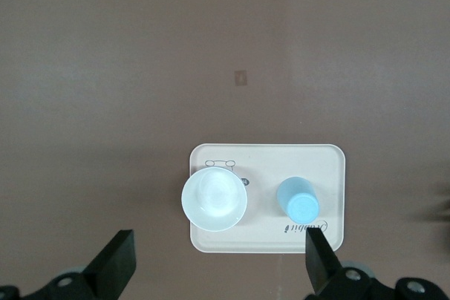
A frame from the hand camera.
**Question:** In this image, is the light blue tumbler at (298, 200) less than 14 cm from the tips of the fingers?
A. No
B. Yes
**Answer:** A. No

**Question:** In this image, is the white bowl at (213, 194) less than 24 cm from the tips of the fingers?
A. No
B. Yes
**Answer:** A. No

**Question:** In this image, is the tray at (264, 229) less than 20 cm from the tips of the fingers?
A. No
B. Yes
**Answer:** A. No

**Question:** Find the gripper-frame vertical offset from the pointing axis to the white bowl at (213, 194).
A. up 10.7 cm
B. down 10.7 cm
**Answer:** B. down 10.7 cm

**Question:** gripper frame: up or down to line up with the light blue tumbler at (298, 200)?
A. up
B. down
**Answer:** B. down

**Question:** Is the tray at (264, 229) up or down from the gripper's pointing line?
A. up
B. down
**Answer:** B. down

